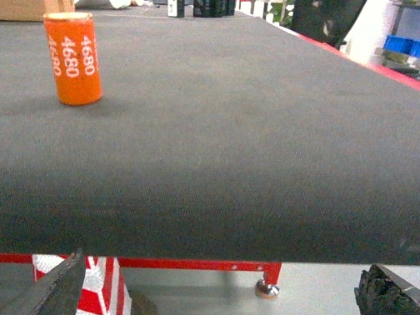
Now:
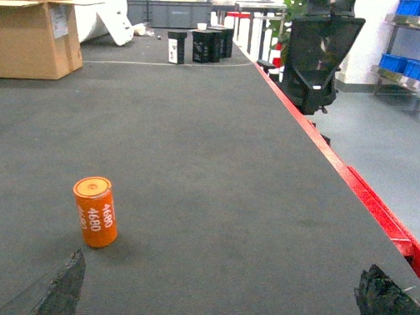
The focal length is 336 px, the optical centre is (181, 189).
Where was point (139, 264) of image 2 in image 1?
[128, 115]
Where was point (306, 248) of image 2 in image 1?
[342, 109]
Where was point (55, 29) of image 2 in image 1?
out of view
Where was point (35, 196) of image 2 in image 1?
[5, 75]
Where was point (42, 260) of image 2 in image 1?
[2, 112]
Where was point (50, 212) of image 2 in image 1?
[20, 84]
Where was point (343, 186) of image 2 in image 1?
[375, 76]
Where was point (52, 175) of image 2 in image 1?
[29, 66]
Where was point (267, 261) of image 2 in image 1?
[294, 115]
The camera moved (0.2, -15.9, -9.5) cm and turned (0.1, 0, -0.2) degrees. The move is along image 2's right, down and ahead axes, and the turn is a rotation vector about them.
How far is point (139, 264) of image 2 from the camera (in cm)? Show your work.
Match in image 1: (128, 115)
Lens distortion: small
Without the rotation = (128, 115) rotated by (-0.1, 0, 0.2) degrees = (128, 115)
Parallax in y = 115 - 264 = -149 px
Pixels from centre = 115 - 189 = -74 px
Depth = (focal length · move down - pixels from centre · move ahead) / parallax = (336 · (-15.9) - (-74) · (-9.5)) / (-149) = (-5342.4 - 703) / (-149) = -6045.4 / (-149) = 40.6 cm
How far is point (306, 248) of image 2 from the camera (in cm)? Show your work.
Match in image 1: (342, 109)
Lens distortion: small
Without the rotation = (342, 109) rotated by (-0.1, 0, 0.2) degrees = (342, 110)
Parallax in y = 110 - 248 = -138 px
Pixels from centre = 110 - 189 = -79 px
Depth = (focal length · move down - pixels from centre · move ahead) / parallax = (336 · (-15.9) - (-79) · (-9.5)) / (-138) = (-5342.4 - 750.5) / (-138) = -6092.9 / (-138) = 44.2 cm
